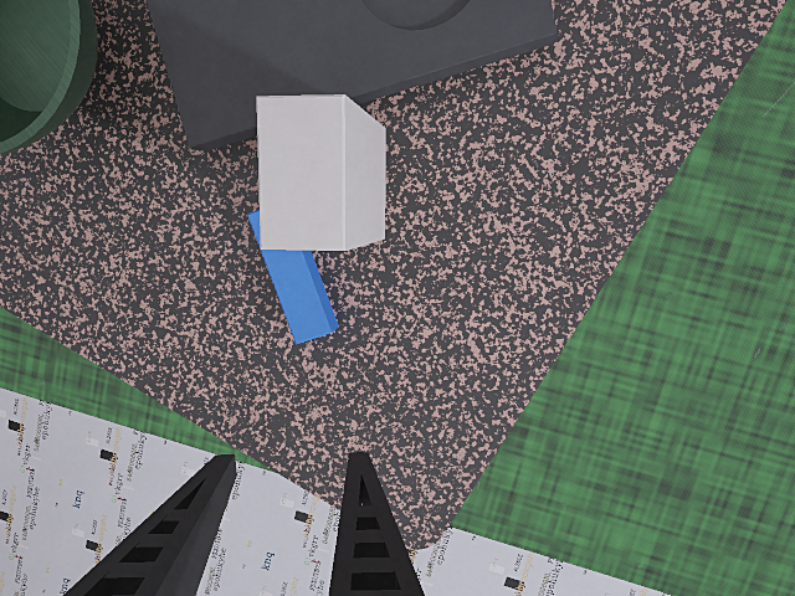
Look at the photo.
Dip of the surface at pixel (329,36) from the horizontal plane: 0°
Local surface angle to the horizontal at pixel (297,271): 0°
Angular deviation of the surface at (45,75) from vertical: 90°
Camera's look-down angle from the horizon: 78°
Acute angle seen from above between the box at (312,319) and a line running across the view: 70°
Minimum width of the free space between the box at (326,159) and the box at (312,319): 0.8 cm
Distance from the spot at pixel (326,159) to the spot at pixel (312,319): 9.5 cm
